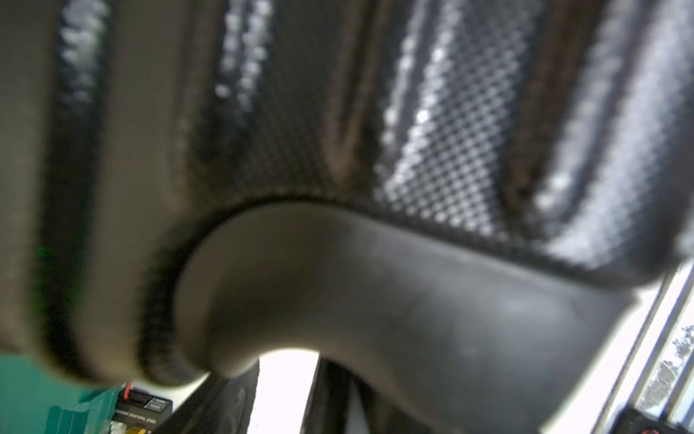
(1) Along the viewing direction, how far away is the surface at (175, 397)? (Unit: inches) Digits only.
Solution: 11.2
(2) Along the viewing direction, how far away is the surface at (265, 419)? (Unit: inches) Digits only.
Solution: 10.8
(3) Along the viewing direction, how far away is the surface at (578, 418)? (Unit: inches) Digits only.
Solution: 9.3
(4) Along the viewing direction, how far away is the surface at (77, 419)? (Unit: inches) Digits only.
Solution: 10.3
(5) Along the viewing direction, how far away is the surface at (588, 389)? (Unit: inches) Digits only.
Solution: 9.2
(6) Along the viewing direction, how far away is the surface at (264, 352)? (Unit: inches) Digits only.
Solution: 2.5
